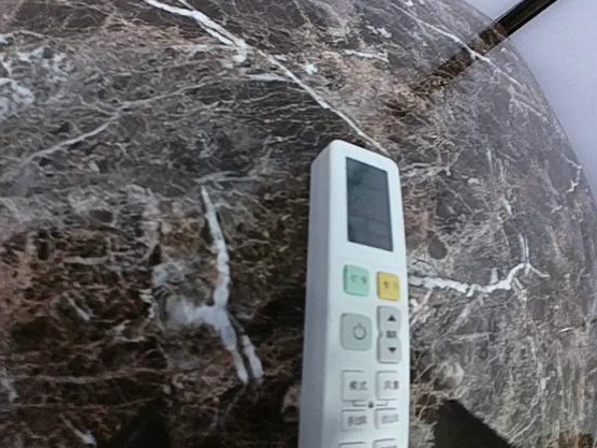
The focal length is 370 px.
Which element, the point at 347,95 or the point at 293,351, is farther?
the point at 347,95

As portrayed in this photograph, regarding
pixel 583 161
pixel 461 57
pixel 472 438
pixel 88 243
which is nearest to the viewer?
pixel 472 438

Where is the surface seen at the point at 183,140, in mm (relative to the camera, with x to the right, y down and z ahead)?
(-44, -32, 134)

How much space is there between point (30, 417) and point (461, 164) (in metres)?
0.265

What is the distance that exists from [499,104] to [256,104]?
298 mm

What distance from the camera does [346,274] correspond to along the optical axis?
12.6 cm

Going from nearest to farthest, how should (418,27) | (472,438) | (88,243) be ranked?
(472,438) → (88,243) → (418,27)

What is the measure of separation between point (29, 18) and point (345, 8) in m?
0.207

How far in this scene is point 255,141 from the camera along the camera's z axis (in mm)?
151

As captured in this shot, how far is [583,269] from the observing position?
0.325 meters

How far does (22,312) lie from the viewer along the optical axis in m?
0.085

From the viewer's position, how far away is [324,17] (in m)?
0.218

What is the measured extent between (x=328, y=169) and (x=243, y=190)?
34 mm

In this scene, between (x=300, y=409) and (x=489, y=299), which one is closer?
(x=300, y=409)

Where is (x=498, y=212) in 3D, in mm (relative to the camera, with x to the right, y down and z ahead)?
(146, -9, 242)

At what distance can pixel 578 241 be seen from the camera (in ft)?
1.123

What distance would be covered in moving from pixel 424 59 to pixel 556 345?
25.6 centimetres

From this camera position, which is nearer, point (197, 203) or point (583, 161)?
point (197, 203)

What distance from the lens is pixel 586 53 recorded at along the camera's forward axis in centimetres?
48.5

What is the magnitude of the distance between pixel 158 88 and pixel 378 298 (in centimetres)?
11.8

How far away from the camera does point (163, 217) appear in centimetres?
12.0

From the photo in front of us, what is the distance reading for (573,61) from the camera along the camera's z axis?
0.509m

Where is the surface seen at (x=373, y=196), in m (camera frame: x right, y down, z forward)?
(0.030, -0.011, 0.145)
